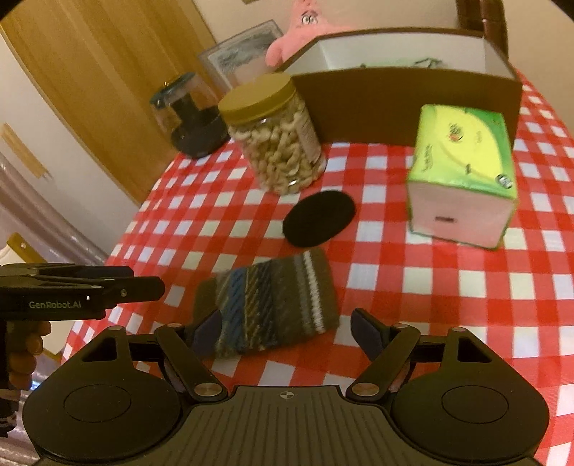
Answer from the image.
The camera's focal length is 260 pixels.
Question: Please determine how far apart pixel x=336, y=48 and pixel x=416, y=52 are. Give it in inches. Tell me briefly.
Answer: A string stretched from pixel x=336, y=48 to pixel x=416, y=52 would measure 6.4 in.

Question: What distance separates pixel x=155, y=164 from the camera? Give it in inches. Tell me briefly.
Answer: Pixel x=155, y=164 is at a depth of 20.6 in.

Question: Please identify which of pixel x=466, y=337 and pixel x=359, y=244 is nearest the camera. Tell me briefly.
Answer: In the depth comparison of pixel x=466, y=337 and pixel x=359, y=244, the closer one is pixel x=466, y=337.

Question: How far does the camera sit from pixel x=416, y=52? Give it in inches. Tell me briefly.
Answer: The camera is separated from pixel x=416, y=52 by 14.3 in.

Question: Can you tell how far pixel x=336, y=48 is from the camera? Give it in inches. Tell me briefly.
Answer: Along the camera's viewing axis, pixel x=336, y=48 is 17.0 in out.

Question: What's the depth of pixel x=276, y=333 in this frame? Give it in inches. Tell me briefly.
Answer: The depth of pixel x=276, y=333 is 9.0 in.

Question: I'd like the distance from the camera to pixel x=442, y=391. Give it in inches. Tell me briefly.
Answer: In this image, the depth of pixel x=442, y=391 is roughly 2.0 in.

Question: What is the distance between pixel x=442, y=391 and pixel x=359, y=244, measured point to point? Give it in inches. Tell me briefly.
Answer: Going straight from pixel x=442, y=391 to pixel x=359, y=244 covers 8.9 in.

